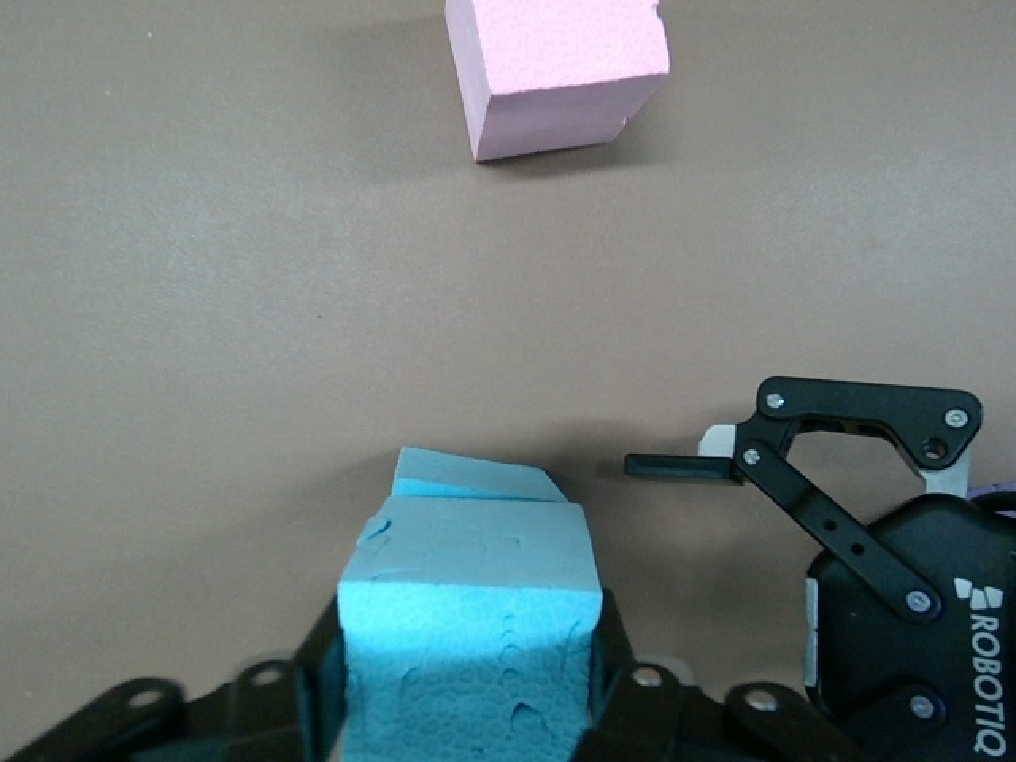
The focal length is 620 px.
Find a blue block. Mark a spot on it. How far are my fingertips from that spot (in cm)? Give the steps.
Where the fingertips would meet: pixel (474, 620), depth ~ 16.4 cm
Blue block: pixel (470, 599), depth ~ 13.1 cm
Ahead = object depth - fingertip depth = 13.1 - 16.4 = -3.3 cm
Right of the fingertips ~ 0.1 cm
Down from the fingertips ~ -1.7 cm
Straight-line distance = sqrt(ahead**2 + right**2 + down**2) = sqrt((-3.3)**2 + 0.1**2 + (-1.7)**2) = 3.7 cm
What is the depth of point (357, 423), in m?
0.246
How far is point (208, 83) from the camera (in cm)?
23.0
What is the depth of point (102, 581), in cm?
23.7
